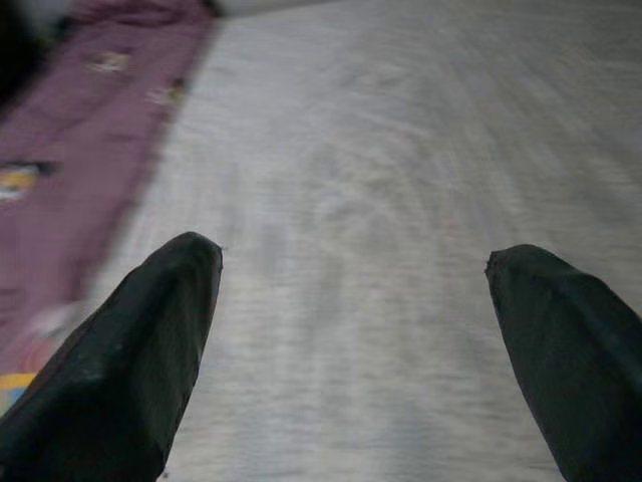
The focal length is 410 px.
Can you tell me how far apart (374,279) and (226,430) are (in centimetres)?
24.0

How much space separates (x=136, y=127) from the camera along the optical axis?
828 mm

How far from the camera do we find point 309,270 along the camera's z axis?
54.0 centimetres

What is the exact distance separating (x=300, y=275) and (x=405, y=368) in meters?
0.180

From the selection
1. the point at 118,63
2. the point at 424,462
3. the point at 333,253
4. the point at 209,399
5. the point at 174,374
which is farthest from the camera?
the point at 118,63

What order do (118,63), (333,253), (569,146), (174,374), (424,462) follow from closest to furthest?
1. (174,374)
2. (424,462)
3. (333,253)
4. (569,146)
5. (118,63)

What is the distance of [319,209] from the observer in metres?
0.616

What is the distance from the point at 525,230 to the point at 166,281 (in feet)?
1.809

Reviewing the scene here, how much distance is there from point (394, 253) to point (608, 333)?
47.8 centimetres

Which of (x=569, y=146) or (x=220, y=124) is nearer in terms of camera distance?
(x=569, y=146)

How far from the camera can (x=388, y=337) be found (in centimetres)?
45.9

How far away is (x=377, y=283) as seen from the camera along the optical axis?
0.511 meters

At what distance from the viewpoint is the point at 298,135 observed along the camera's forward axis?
76.2cm

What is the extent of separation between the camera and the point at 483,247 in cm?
52.7

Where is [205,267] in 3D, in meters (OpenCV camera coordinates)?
(-0.026, 0.007, 0.088)

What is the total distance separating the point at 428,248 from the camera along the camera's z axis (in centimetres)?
53.7

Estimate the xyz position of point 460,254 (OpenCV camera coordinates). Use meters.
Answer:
(0.177, 0.023, 0.524)

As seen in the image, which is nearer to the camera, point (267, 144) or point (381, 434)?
point (381, 434)

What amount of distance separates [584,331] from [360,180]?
0.592m

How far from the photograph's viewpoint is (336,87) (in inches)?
33.92

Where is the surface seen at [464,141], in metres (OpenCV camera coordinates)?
(0.238, -0.160, 0.684)

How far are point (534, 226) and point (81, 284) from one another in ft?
2.032

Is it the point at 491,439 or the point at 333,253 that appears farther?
the point at 333,253
